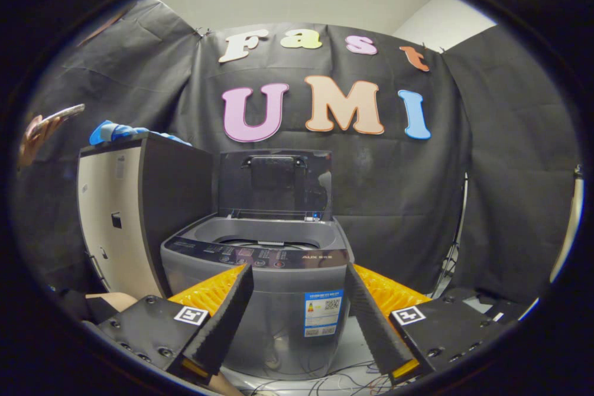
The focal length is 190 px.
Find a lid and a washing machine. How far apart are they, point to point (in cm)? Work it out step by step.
Lid: pixel (275, 181), depth ≈ 53.8 cm
Washing machine: pixel (272, 229), depth ≈ 51.2 cm
Offset in the image plane ≈ 15.2 cm
Depth offset = 53.8 - 51.2 = 2.6 cm
Straight-line distance = √(offset in the image plane² + depth offset²) = √(15.2² + 2.6²) = 15.4 cm
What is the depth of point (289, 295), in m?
0.246
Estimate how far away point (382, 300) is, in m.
0.086
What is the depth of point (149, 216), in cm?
25.0
